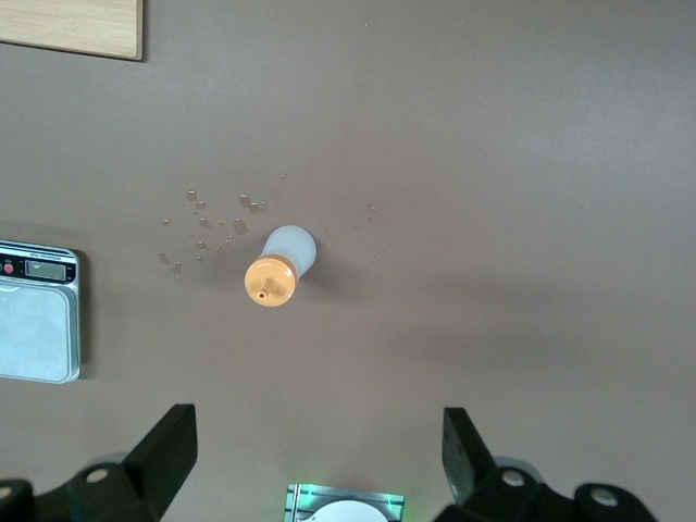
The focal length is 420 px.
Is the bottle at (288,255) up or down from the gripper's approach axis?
Up
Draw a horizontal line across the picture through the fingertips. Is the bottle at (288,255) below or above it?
Above
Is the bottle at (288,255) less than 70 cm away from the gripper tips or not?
Yes
